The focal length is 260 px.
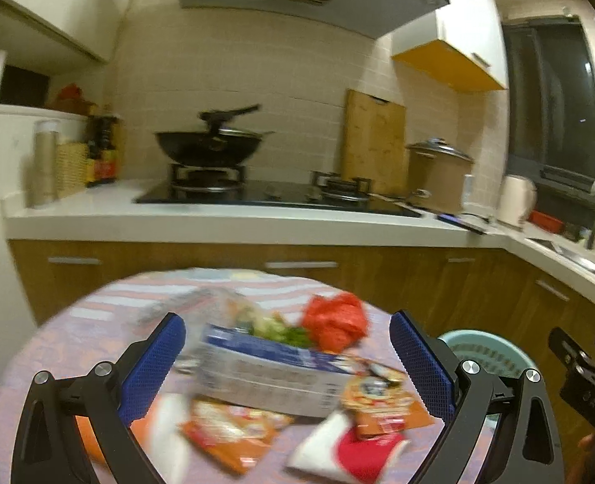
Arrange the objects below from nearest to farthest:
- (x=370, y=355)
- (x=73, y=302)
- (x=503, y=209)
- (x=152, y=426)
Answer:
(x=152, y=426) < (x=370, y=355) < (x=73, y=302) < (x=503, y=209)

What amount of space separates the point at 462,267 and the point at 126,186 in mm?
1072

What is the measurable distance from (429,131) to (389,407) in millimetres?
1323

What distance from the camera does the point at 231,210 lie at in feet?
1.508

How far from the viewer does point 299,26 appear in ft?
2.633

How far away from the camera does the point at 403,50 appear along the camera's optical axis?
843 millimetres

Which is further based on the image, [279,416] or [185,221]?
[185,221]

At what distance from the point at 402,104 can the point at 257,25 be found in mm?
756

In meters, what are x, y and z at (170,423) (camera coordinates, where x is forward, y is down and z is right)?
(0.167, 0.165, -0.113)

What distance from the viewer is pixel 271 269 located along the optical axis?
0.494 m

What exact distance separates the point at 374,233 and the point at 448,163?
0.469 meters

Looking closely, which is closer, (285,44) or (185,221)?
(185,221)

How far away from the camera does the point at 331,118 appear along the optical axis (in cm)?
98.3

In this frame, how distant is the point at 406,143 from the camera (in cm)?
110.6

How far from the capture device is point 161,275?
399 millimetres

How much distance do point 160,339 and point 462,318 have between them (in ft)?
3.297

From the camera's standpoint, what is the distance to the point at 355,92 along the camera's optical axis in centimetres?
95.0

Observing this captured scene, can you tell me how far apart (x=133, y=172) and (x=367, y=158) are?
3.161ft

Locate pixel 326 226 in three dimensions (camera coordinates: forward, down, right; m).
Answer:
(0.484, -0.028, 0.056)

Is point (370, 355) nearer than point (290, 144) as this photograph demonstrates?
Yes

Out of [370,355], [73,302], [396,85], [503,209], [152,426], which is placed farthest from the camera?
[396,85]

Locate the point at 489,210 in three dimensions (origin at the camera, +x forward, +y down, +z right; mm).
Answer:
(1159, -179, 1102)

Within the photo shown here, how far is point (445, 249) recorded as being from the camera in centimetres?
62.2
